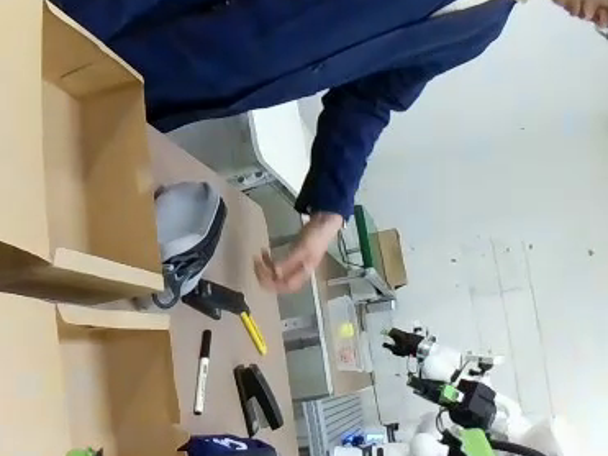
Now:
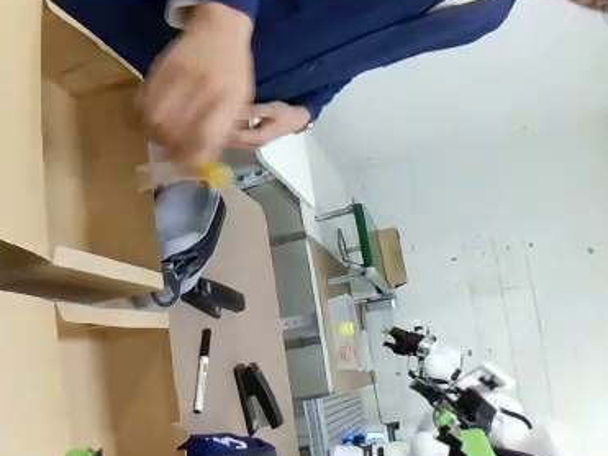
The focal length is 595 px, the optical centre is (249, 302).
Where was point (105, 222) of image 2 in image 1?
[106, 224]
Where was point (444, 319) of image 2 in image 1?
[444, 319]
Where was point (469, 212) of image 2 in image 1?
[469, 213]
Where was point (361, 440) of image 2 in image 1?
[360, 441]
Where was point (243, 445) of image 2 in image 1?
[243, 446]
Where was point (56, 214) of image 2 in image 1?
[56, 215]
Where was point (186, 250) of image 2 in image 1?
[186, 251]
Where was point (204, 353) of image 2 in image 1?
[204, 354]
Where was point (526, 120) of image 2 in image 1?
[526, 121]
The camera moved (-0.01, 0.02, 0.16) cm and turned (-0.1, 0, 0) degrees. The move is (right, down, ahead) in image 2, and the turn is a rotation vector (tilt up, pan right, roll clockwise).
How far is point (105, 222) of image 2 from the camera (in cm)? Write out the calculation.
Same point in image 1: (106, 224)
Lens distortion: small
With the camera's turn undone = (106, 224) rotated by (0.1, 0, 0) degrees = (106, 223)
Disparity in x = 106 - 105 = 1 px, too small to triangulate
Depth by eye ≈ 59.2 cm
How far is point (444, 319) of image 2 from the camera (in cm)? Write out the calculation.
Same point in image 1: (444, 319)
Lens distortion: too large to triangulate
Depth by eye ≈ 326.1 cm
